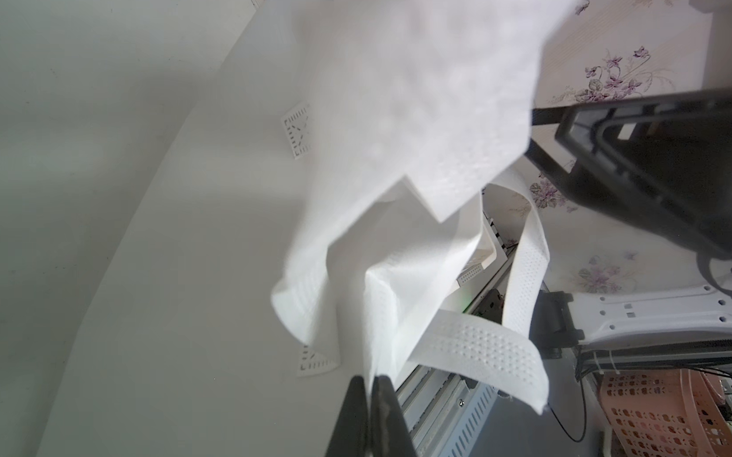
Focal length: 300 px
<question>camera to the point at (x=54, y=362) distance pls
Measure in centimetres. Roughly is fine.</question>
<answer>It's about 22 cm away.</answer>
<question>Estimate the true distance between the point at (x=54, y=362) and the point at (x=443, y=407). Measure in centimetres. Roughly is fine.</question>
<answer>Just about 41 cm.</answer>
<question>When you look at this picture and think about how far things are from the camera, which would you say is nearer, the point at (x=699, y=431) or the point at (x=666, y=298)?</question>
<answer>The point at (x=666, y=298), I think.</answer>
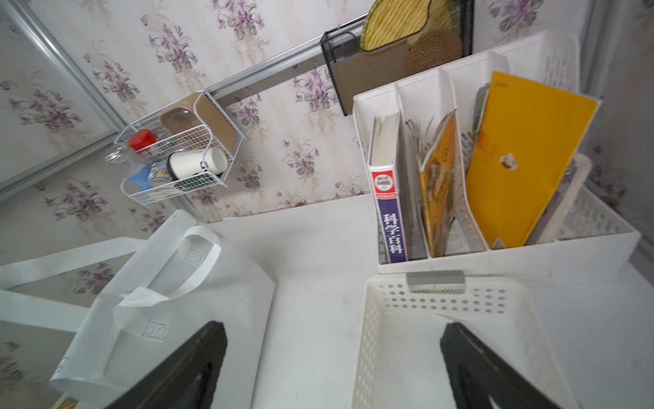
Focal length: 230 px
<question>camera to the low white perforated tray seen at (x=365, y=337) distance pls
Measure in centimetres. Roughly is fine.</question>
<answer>It's about 33 cm away.</answer>
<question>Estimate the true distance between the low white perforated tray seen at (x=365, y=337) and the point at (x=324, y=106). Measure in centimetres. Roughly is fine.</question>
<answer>Just about 52 cm.</answer>
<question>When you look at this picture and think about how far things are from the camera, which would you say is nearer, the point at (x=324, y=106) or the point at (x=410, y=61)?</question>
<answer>The point at (x=410, y=61), I think.</answer>
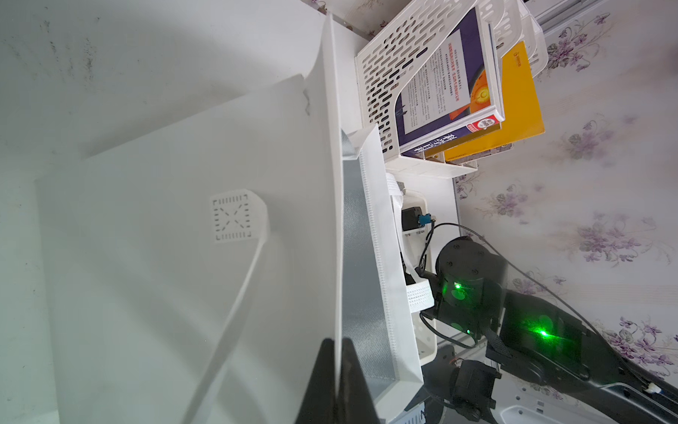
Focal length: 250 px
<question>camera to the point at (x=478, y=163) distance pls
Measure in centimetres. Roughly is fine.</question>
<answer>It's about 82 cm away.</answer>
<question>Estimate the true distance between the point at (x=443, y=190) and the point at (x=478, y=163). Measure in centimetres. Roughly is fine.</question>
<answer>Just about 19 cm.</answer>
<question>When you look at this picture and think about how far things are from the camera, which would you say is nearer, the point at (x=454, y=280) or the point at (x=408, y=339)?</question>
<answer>The point at (x=408, y=339), I think.</answer>
